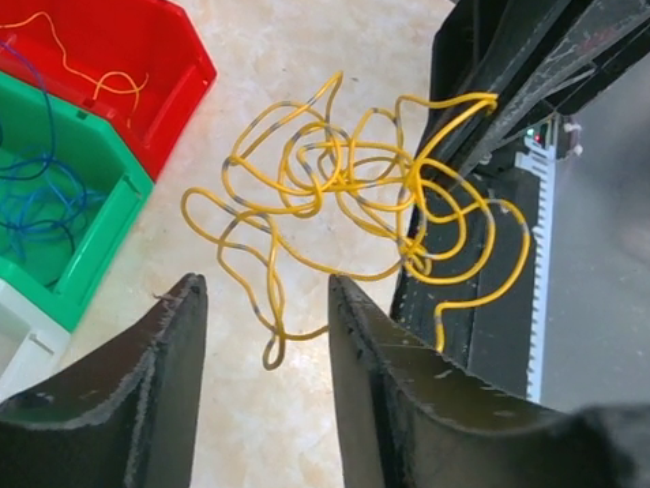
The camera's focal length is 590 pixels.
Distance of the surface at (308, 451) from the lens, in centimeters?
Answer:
~40.9 centimeters.
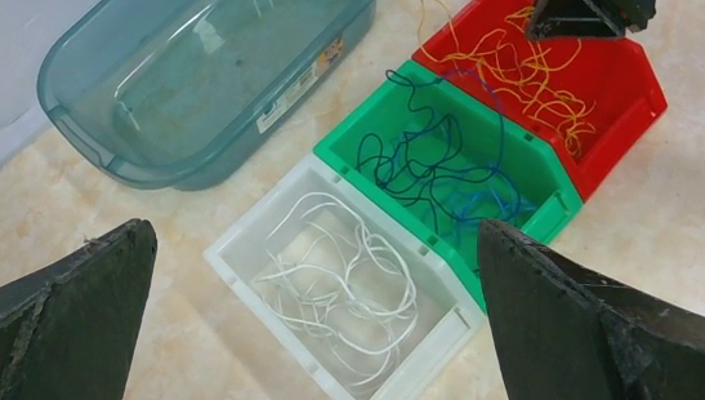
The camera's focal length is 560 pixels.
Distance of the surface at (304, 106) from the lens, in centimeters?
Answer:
~57.0 centimeters.
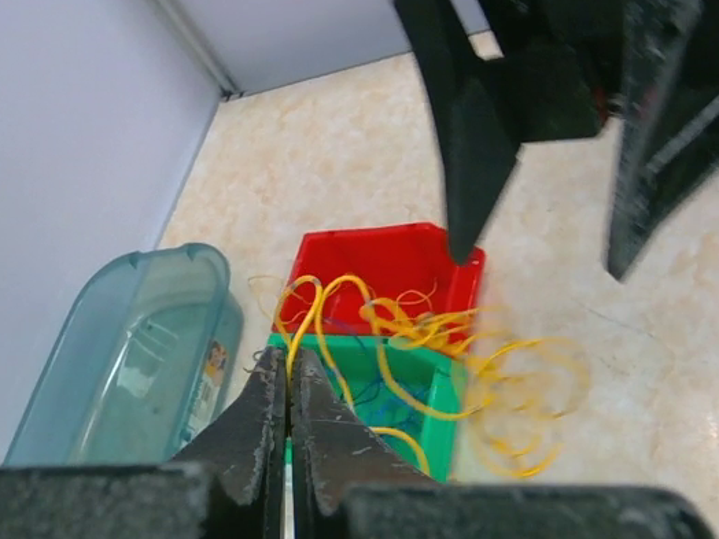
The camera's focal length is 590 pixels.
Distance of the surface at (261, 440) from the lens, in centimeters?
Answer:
~8.6 centimeters.
